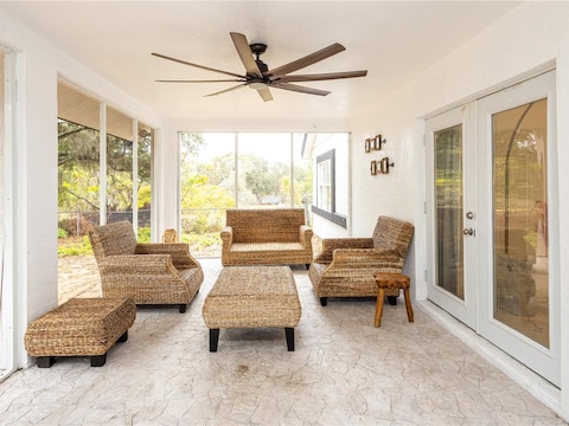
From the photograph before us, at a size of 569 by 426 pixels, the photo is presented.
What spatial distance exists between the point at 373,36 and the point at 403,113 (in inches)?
62.8

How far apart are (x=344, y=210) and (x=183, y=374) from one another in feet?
17.1

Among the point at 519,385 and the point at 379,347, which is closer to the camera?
the point at 519,385

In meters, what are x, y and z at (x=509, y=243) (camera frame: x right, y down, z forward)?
(1.61, 0.22, 2.80)

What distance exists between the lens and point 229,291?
2976mm

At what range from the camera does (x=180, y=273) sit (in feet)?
12.8

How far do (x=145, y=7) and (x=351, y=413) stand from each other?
2.74 m

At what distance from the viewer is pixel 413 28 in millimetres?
2832

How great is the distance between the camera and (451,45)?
314 cm

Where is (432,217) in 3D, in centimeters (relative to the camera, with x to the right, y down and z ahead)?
(150, 4, 396)

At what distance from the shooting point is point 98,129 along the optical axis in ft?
13.2

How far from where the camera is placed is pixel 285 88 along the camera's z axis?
3.36m

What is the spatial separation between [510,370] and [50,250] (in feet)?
11.2

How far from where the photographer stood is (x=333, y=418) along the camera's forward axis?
2.03m

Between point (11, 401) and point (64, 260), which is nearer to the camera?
point (11, 401)

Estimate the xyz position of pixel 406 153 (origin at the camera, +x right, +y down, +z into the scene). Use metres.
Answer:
(1.35, -0.67, 4.31)

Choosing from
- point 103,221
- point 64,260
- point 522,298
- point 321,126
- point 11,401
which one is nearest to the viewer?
point 11,401

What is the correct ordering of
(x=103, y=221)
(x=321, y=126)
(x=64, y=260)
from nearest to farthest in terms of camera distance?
(x=64, y=260) → (x=103, y=221) → (x=321, y=126)

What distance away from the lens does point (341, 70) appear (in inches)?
149

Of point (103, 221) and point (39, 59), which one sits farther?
point (103, 221)

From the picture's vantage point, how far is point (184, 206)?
21.8 ft

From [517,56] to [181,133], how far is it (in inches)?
203

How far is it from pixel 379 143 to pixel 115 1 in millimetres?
3650
